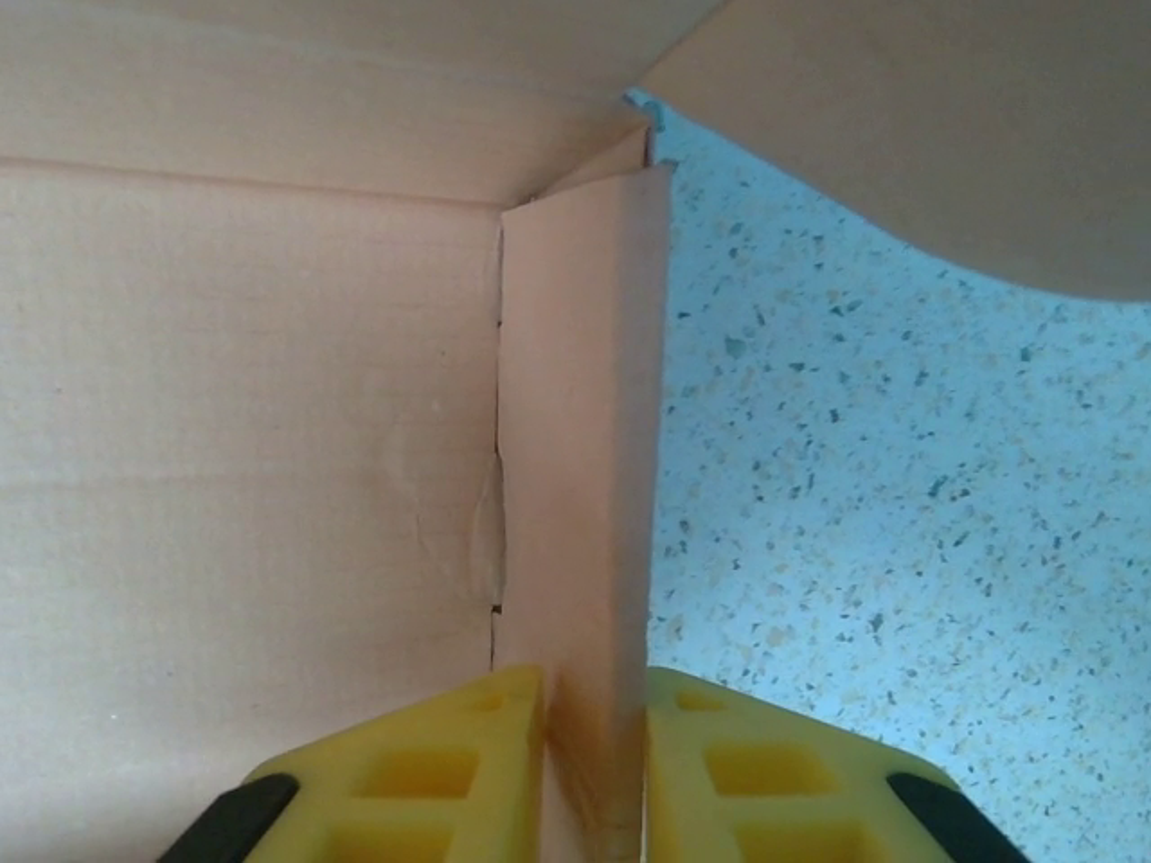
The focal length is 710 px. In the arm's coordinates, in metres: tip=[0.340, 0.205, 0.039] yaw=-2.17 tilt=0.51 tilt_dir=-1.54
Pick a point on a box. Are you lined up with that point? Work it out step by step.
Box: pixel (333, 252)
Spot straight below the gripper: (588, 700)
Offset right in the image ≈ -0.026 m
Offset up in the image ≈ 0.060 m
Image right, in the arm's axes = (cos(yaw), sin(yaw)) = (cos(-2.17), sin(-2.17)) = (-0.564, -0.826)
Image up, in the arm's axes = (-sin(yaw), cos(yaw)) = (0.826, -0.564)
Move = offset right × image right + offset up × image up = -0.026 × (-0.564, -0.826) + 0.060 × (0.826, -0.564) = (0.064, -0.012) m
Goal = tip + move = (0.340, 0.205) + (0.064, -0.012) = (0.404, 0.193) m
Distance to move = √(0.064² + (-0.012)²) = 0.065 m
Lined up (within 0.02 m)? 0.065 ≥ 0.02, so no
